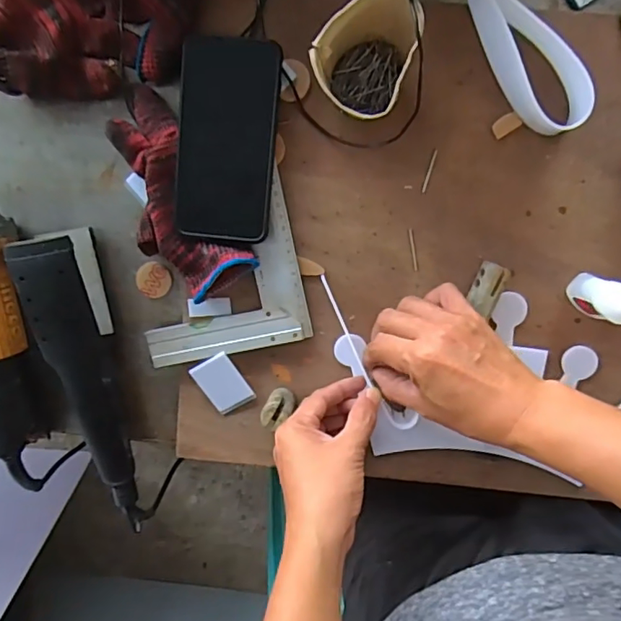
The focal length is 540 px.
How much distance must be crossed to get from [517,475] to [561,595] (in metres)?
0.11

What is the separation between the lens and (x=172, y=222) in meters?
0.46

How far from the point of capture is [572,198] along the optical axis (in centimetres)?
46.1

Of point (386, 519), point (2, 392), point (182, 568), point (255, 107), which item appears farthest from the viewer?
point (182, 568)

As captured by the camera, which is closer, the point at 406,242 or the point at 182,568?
the point at 406,242

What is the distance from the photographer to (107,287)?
0.51 m

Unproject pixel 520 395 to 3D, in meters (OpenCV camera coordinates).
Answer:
(0.149, 0.060, 0.380)

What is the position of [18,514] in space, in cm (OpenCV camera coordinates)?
(-62.5, 43.7, 115.0)

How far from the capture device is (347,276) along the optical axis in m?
0.48

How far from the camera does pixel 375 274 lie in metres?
0.48

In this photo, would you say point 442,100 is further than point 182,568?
No

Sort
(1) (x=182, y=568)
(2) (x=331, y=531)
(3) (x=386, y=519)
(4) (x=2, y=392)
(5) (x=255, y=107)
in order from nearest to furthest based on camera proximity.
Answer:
(2) (x=331, y=531)
(5) (x=255, y=107)
(4) (x=2, y=392)
(3) (x=386, y=519)
(1) (x=182, y=568)

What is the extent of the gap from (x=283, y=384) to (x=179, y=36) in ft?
1.02

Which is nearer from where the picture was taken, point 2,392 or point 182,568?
point 2,392

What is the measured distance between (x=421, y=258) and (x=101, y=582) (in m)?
1.17

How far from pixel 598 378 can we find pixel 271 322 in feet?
0.98

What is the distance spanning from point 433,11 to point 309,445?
0.36 metres

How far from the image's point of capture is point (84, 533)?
1.40 meters

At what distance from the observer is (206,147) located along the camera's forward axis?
445 mm

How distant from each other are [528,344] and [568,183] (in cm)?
14.3

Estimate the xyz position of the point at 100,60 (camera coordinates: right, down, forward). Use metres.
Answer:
(-0.183, -0.218, 0.468)

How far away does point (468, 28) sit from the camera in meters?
0.44

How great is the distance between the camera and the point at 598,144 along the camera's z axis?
1.481ft
